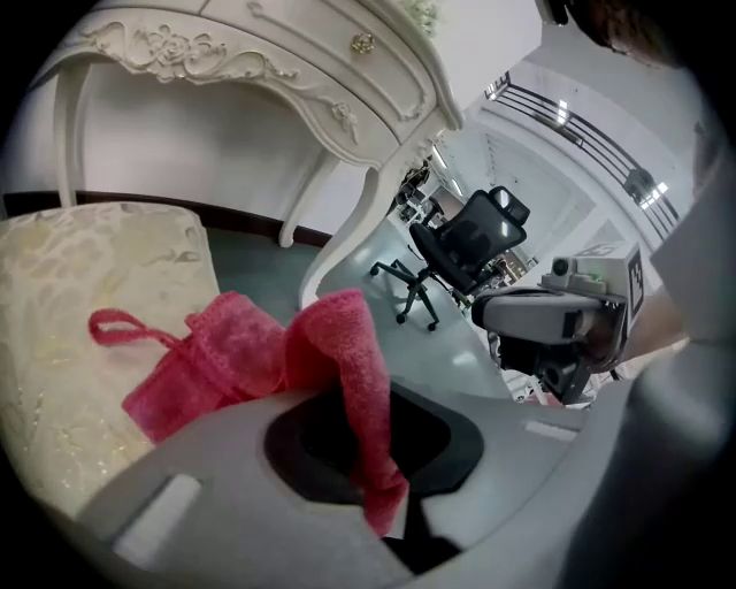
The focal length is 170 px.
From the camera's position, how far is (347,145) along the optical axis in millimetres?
241

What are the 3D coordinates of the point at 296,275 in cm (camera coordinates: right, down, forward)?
(-33.4, -7.1, 75.8)

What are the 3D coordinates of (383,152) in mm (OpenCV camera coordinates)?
(29, -275, 289)

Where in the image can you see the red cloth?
(248, 352)

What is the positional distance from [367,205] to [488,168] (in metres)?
5.312

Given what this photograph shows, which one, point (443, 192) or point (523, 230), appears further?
point (443, 192)

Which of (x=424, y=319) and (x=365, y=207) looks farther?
(x=424, y=319)

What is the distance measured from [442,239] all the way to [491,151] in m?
3.757

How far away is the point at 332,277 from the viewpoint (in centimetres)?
94.1

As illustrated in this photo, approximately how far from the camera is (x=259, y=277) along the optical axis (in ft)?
2.038

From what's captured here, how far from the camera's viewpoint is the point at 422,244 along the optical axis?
0.964 meters

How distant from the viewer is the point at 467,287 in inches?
36.35

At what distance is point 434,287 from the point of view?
2.067 meters

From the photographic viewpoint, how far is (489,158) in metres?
3.028

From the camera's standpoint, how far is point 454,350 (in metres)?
1.338

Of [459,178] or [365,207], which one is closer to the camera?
[365,207]

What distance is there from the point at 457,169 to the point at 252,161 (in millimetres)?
6915

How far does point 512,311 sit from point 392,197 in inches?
15.60
